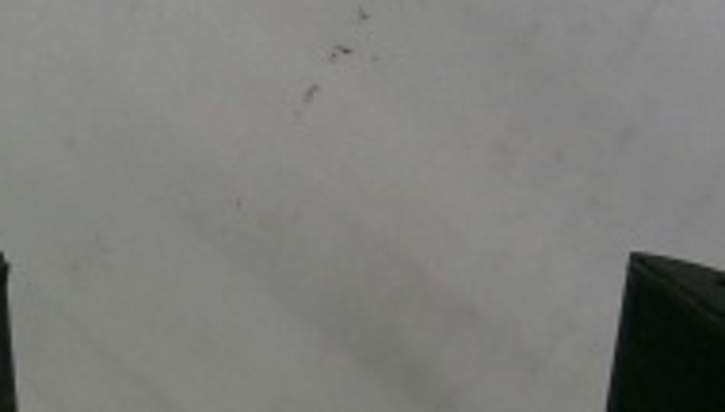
Which of the surface at (631,371) and the surface at (364,268) is the camera farther from?
(A) the surface at (631,371)
(B) the surface at (364,268)
Answer: B
In this picture, how far from the camera is the sheet at (97,85)?
(A) 18.9 centimeters
(B) 33.6 centimeters
Answer: A
How far is the surface at (364,268) from the sheet at (97,85)?
(A) 7.5 centimeters
(B) 10.5 centimeters
(C) 3.8 centimeters
(D) 5.4 centimeters
Answer: A
How far away does the surface at (486,13) sit from the point where this was shot?
(A) 19.1 centimeters
(B) 8.9 centimeters
Answer: A
